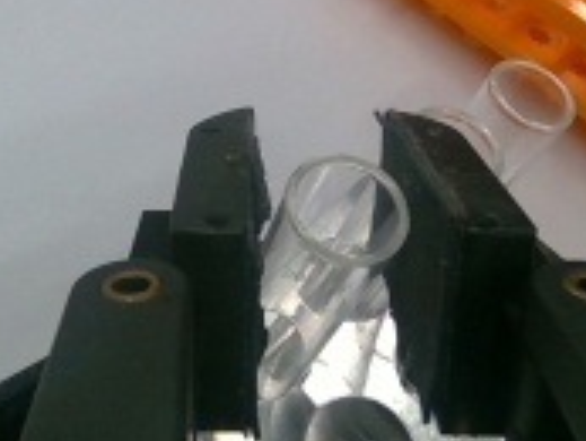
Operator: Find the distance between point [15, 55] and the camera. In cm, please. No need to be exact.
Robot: 25 cm.
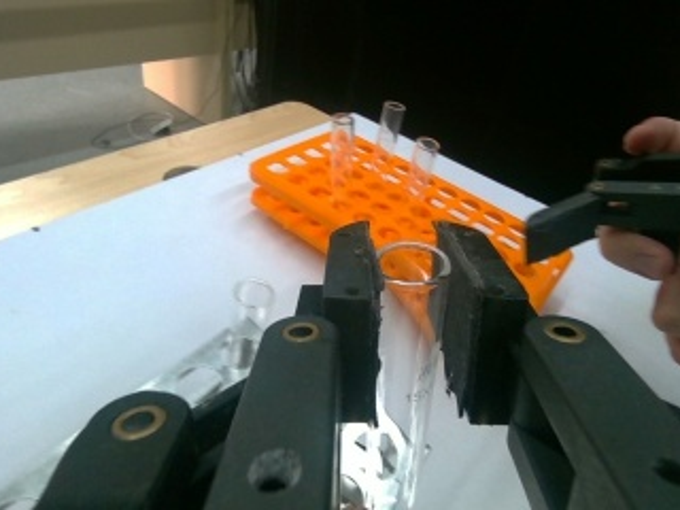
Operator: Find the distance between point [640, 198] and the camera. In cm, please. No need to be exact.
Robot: 20 cm.
